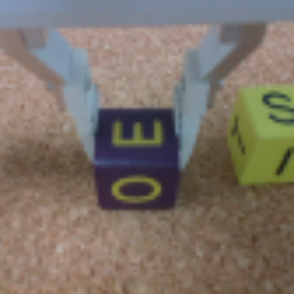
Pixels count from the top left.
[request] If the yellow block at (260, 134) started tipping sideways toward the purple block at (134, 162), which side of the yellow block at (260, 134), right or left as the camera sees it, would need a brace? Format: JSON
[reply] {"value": "left"}
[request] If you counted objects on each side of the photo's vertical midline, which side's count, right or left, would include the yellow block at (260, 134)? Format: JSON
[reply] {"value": "right"}
